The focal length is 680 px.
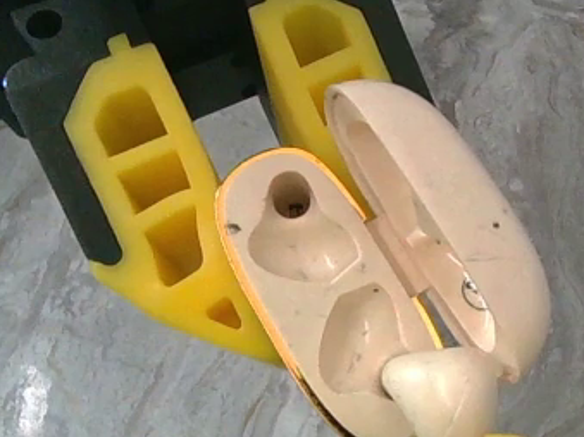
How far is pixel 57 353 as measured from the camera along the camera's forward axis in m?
0.394

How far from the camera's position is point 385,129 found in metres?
0.105

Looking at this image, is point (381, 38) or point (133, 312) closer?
point (381, 38)

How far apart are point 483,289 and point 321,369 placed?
2.9cm

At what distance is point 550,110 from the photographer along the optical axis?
1.591 ft

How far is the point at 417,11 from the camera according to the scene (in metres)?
0.552

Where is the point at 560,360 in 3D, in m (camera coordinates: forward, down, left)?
(0.374, 0.083, -0.156)

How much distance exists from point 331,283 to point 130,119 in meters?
0.058

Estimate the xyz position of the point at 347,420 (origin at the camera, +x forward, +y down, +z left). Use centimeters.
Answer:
(10.5, 3.2, -0.9)

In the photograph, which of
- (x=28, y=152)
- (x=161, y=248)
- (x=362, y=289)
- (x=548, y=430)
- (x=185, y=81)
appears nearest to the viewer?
(x=362, y=289)

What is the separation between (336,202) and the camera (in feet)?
0.380

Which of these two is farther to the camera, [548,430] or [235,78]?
[548,430]

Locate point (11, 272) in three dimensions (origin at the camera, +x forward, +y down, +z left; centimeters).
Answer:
(42.6, 3.2, 16.4)

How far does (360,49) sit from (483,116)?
14.64 inches

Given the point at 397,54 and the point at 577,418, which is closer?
the point at 397,54

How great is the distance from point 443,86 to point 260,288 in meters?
0.424

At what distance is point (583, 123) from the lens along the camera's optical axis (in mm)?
477

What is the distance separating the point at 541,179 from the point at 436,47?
14.7 cm

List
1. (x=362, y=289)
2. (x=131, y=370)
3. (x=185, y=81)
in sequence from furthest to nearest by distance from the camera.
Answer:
(x=131, y=370), (x=185, y=81), (x=362, y=289)

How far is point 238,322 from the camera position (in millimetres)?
127

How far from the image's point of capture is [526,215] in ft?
1.419

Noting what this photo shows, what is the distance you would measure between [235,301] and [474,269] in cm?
4.6

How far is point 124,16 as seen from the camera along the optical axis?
143 mm
